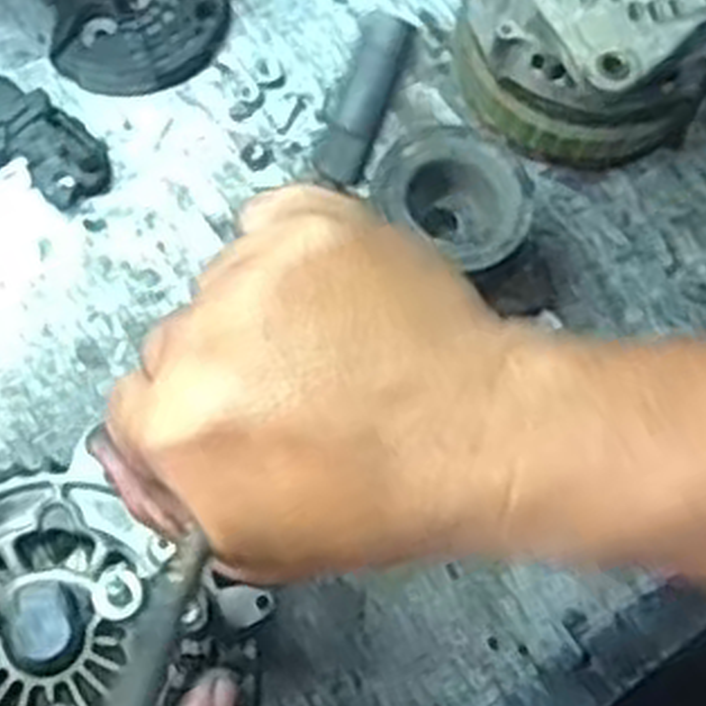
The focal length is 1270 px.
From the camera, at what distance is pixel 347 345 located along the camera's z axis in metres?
0.34

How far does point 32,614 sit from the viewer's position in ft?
1.44

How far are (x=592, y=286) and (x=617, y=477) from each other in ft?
1.24

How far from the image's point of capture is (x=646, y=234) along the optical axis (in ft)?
2.38

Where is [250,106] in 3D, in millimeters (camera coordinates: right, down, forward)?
(-58, -140, 719)

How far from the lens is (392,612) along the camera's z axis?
640 mm

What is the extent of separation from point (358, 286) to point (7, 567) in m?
0.21

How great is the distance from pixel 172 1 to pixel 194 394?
1.477ft

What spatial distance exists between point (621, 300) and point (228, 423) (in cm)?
41.6

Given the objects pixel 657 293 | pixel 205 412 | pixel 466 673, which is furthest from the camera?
pixel 657 293

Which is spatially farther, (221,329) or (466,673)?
(466,673)

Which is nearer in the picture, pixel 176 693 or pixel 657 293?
pixel 176 693

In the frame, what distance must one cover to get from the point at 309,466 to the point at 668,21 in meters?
0.37

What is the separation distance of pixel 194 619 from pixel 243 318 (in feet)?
0.55

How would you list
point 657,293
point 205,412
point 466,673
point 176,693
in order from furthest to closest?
point 657,293, point 466,673, point 176,693, point 205,412

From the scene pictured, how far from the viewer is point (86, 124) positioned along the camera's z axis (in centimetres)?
71.1

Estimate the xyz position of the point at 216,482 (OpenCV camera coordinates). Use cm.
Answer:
(-3.7, 3.5, 34.3)

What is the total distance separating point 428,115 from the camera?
2.411 ft

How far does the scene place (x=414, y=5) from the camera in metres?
0.76

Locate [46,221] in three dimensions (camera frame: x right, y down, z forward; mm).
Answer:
(-169, -72, 689)

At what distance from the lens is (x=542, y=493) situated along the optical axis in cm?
34.6

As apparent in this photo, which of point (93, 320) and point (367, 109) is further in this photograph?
point (93, 320)

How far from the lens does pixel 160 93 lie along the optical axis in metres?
0.72
